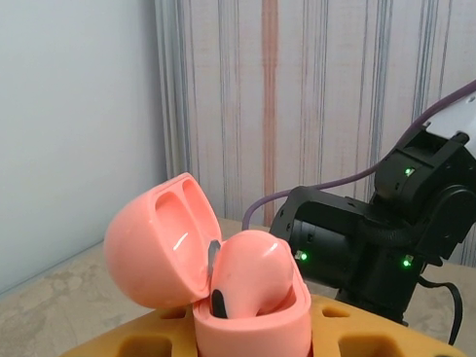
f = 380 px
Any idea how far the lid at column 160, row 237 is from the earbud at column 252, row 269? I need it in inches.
0.7 inches.
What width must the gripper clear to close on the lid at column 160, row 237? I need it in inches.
0.8 inches.
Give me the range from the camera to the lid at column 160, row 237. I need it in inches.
2.5 inches.
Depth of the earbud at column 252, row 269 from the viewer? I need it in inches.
2.6 inches.
